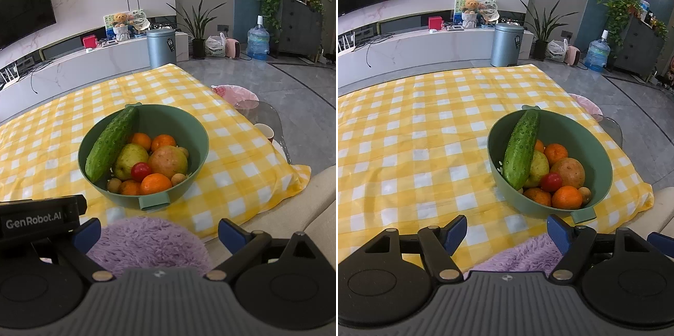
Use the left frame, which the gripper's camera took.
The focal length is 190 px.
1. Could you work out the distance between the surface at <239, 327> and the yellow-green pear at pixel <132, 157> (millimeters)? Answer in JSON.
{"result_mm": 240}
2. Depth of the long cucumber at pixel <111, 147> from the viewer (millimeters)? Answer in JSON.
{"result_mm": 244}
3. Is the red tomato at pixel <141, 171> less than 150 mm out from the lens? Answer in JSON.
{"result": false}
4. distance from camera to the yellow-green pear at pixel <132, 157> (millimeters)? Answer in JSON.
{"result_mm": 258}
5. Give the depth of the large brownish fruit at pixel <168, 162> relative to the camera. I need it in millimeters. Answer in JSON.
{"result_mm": 250}
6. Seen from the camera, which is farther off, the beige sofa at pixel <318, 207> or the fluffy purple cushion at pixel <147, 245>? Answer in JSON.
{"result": "beige sofa"}
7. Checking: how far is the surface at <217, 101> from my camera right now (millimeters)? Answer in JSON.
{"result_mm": 478}
